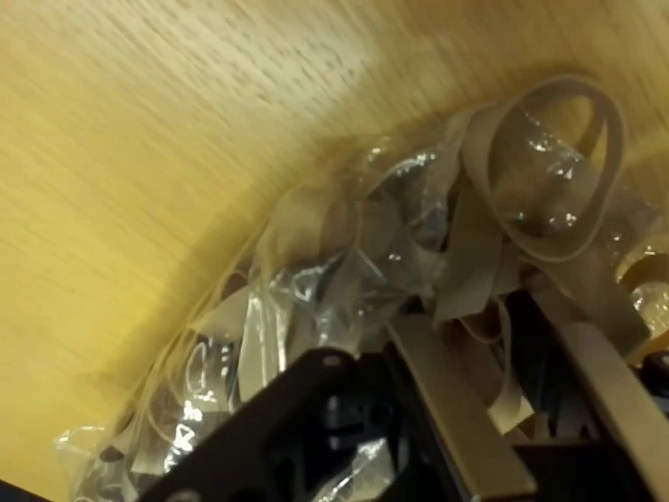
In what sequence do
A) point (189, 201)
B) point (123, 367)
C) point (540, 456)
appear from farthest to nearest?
point (123, 367)
point (189, 201)
point (540, 456)

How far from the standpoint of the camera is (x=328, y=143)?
161 millimetres

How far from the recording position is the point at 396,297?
13.2cm

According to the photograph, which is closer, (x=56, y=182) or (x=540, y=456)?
(x=540, y=456)

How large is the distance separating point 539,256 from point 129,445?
0.560 feet

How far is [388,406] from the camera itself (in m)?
0.116

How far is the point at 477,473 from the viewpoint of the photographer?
0.073 m

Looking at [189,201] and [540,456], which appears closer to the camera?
[540,456]

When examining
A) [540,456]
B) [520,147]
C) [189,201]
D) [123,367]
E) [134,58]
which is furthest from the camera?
[123,367]

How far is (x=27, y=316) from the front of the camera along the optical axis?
0.279m

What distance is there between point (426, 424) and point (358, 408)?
0.086 feet

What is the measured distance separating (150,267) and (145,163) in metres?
0.058

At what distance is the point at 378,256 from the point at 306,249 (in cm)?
2.3

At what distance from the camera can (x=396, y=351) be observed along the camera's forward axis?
12.3 cm

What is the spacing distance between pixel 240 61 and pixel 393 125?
47mm

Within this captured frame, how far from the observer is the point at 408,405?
0.335ft

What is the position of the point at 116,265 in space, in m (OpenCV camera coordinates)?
(-0.095, 0.006, 0.231)

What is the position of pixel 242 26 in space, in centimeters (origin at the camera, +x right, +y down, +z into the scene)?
(-2.5, -6.1, 14.1)

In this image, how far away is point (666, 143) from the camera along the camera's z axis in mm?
133

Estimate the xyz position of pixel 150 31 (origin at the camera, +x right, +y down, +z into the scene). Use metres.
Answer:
(-0.052, -0.062, 0.149)

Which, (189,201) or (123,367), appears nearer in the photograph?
(189,201)

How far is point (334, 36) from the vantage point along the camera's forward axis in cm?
13.6

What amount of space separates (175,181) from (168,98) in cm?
3.4
